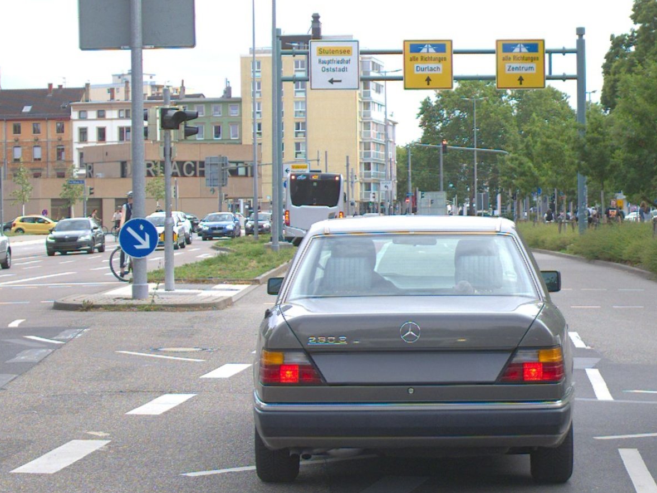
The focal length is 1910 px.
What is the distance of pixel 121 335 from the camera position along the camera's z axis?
829 inches

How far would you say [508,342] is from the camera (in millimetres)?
8890

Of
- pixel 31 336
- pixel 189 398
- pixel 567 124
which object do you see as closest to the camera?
pixel 189 398

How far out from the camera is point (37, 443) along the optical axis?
12187mm

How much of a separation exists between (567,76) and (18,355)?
49729 millimetres

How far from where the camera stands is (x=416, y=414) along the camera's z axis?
350 inches

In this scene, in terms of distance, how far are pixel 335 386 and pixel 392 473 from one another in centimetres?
191

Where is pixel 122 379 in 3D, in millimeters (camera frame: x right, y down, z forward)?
(-1733, 1110, 16103)

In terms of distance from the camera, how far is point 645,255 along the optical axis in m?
48.1

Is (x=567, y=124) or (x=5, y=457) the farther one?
(x=567, y=124)

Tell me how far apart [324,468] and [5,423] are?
2.98m

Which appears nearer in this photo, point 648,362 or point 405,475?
point 405,475

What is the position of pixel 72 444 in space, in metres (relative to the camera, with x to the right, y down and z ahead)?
(-1.60, 1.22, 11.95)

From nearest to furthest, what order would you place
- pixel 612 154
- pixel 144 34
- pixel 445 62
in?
pixel 144 34, pixel 612 154, pixel 445 62

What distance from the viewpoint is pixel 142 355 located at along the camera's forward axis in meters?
18.7

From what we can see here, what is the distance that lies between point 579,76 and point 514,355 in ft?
194

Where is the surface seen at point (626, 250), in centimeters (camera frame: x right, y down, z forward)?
(784, 11, 5011)

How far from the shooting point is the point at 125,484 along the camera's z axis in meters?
10.4

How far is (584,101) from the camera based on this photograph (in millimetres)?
73751

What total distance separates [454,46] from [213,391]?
52.2 meters

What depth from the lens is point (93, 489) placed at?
10086 mm

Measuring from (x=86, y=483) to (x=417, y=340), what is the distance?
7.96 feet

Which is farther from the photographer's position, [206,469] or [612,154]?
[612,154]
